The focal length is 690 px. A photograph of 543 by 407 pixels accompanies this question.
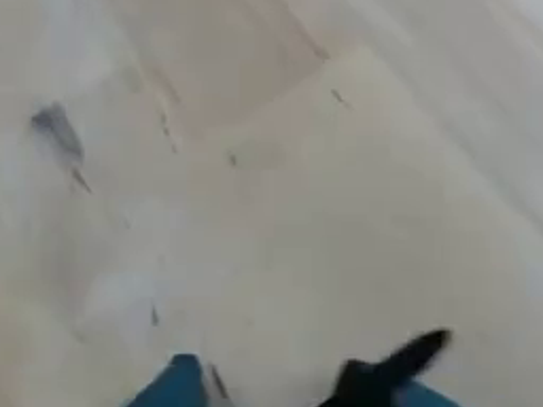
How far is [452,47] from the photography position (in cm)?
13.1

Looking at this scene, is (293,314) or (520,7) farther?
(520,7)

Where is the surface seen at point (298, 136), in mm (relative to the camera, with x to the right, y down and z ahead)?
(4, -12, 126)

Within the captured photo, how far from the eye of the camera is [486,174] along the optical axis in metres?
0.12

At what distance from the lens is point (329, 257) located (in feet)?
0.37

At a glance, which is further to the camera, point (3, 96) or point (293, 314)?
point (3, 96)

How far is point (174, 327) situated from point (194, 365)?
14 mm

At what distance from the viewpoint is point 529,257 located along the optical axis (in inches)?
4.33

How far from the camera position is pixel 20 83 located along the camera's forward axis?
5.53 inches

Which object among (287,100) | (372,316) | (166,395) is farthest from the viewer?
(287,100)

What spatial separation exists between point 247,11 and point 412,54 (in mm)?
34

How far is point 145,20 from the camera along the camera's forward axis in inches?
5.67

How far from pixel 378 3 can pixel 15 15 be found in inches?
3.00

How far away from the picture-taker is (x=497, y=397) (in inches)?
3.95

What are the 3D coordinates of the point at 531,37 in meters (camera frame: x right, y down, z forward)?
(0.046, -0.029, 0.130)

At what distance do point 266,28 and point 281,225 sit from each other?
43 mm

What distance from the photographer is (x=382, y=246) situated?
11.4 centimetres
